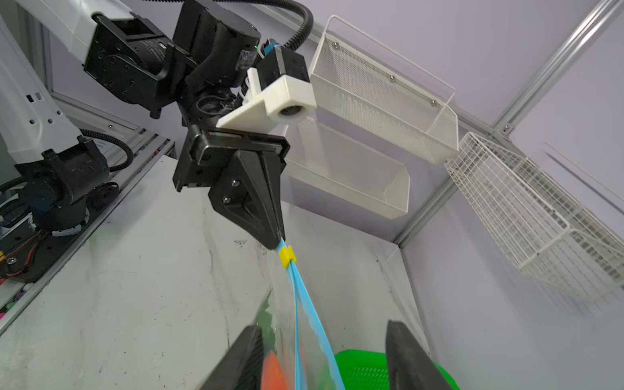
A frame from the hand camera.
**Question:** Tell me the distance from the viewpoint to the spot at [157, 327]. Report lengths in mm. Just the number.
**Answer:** 421

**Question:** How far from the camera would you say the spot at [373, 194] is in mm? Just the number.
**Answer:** 749

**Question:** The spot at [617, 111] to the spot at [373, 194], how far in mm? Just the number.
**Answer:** 490

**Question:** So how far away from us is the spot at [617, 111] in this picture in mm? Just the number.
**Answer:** 441

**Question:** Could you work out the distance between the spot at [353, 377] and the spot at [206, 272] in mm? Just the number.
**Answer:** 303

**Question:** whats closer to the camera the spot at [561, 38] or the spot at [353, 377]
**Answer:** spot at [353, 377]

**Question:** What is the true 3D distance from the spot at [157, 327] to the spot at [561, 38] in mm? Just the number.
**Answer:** 919

